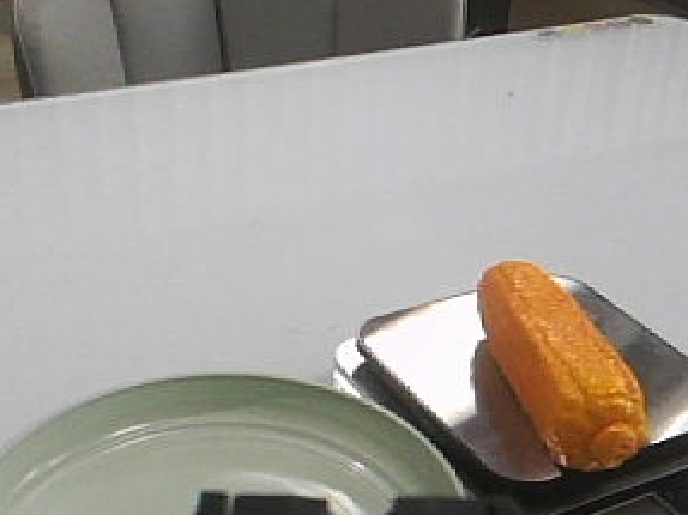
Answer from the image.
How far is the spot at pixel (267,295) located from the spot at pixel (154,214)? (in cm) Number only.
12.6
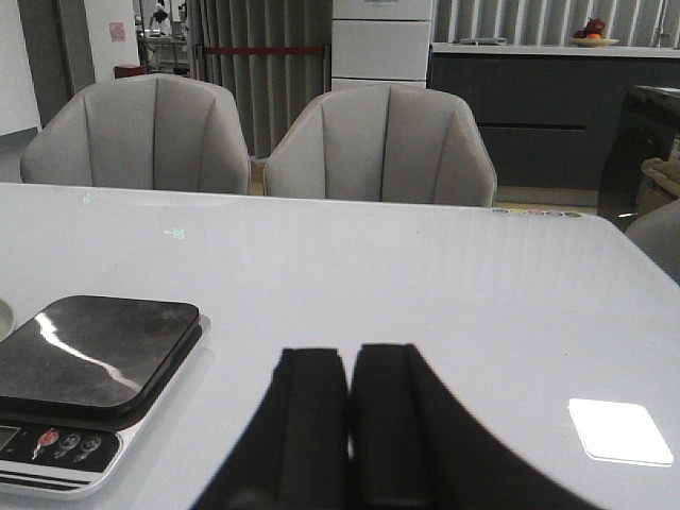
How far is the spot at pixel (588,228) located from the spot at pixel (271,412)? (in cm) Number only.
78.8
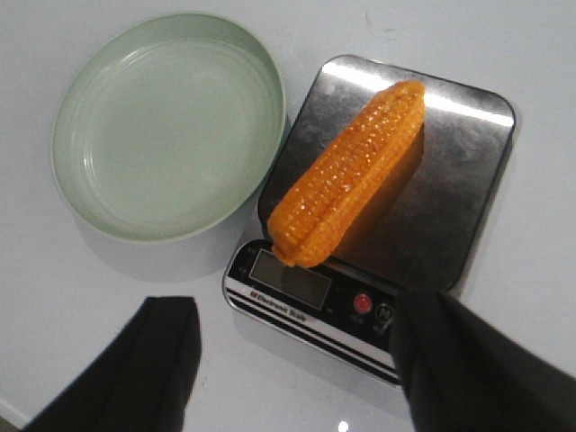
How far is the spot at pixel (515,203) located from the spot at pixel (526,217)? (in cm) Number only.
1.1
